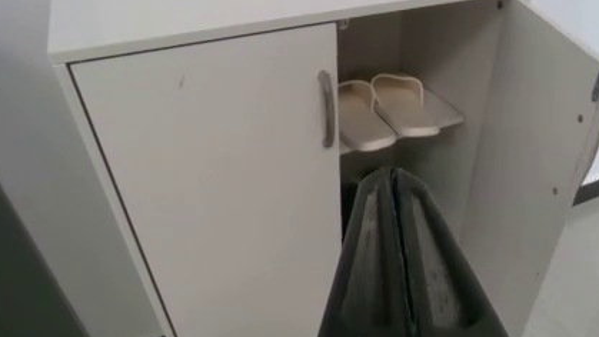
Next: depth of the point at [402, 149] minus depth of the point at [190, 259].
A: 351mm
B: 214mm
A
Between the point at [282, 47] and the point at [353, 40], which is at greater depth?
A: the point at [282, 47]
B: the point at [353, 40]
B
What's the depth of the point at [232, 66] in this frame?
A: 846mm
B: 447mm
B
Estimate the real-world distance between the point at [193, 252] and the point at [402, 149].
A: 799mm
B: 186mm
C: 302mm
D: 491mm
D
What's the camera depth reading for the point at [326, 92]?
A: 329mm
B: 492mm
B
